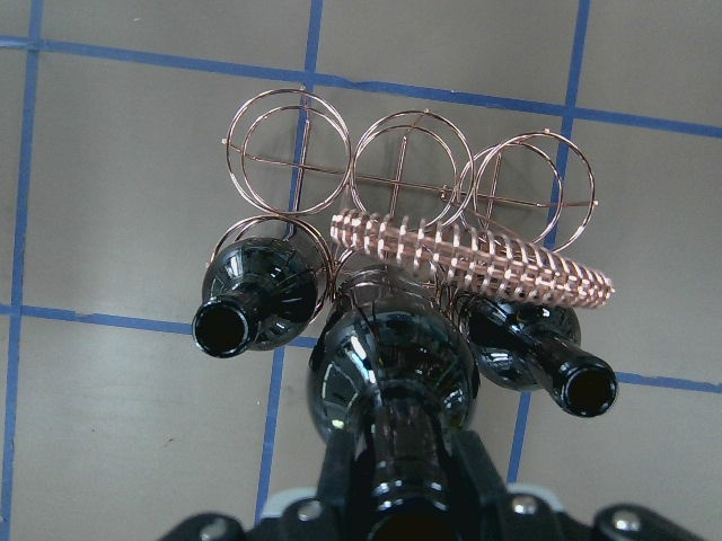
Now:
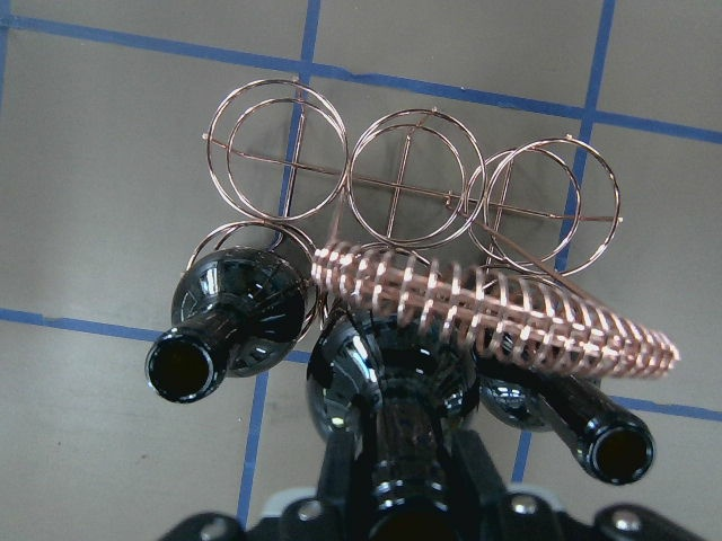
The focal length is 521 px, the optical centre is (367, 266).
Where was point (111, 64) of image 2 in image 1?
[132, 81]
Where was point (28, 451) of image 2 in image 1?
[64, 438]
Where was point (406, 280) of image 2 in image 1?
[401, 234]
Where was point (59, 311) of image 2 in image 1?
[90, 308]
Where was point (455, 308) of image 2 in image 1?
[439, 253]
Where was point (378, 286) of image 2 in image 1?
[381, 241]
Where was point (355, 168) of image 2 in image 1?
[358, 166]
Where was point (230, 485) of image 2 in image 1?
[251, 464]
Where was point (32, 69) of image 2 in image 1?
[61, 87]
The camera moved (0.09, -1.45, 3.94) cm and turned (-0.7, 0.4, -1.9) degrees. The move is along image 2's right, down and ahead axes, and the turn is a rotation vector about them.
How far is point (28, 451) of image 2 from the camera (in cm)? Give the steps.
In image 1: (64, 438)
Lens distortion: small
Without the rotation = (64, 438) rotated by (0.7, -0.4, 1.9) degrees = (55, 421)
Disparity in y = 421 − 451 = -30 px
Pixels from centre = 421 − 266 = 155 px
Depth = (focal length × move down − pixels from centre × move ahead) / disparity = (521 × (-1.45) − 155 × 3.94) / (-30) = (-755.45 − 610.7) / (-30) = -1366.15 / (-30) = 45.5 cm
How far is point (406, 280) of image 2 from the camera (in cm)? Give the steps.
In image 1: (401, 234)
Lens distortion: small
Without the rotation = (401, 234) rotated by (0.7, -0.4, 1.9) degrees = (399, 229)
Disparity in y = 229 − 280 = -51 px
Pixels from centre = 229 − 266 = -37 px
Depth = (focal length × move down − pixels from centre × move ahead) / disparity = (521 × (-1.45) − (-37) × 3.94) / (-51) = (-755.45 − (-145.78)) / (-51) = -609.67 / (-51) = 12.0 cm
